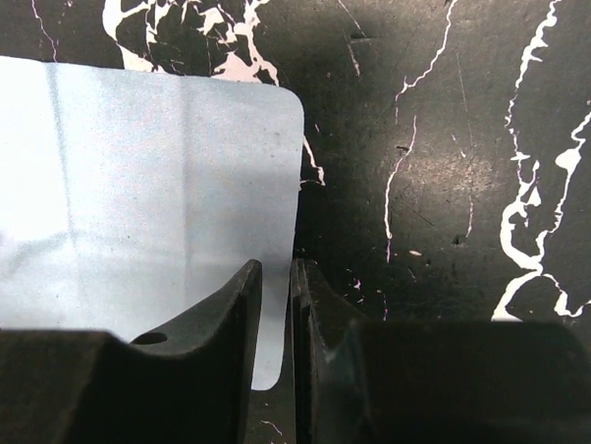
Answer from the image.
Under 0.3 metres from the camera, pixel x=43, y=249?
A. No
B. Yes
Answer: B
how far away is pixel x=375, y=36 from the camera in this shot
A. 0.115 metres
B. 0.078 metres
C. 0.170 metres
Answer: A
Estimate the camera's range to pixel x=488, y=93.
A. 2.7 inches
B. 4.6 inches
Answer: B
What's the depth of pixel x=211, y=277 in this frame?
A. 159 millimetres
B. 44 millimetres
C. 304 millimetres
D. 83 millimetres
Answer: A
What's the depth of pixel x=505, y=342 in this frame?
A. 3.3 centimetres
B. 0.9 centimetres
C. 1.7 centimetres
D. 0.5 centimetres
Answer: A
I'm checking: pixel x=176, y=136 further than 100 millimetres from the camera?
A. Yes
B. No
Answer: A
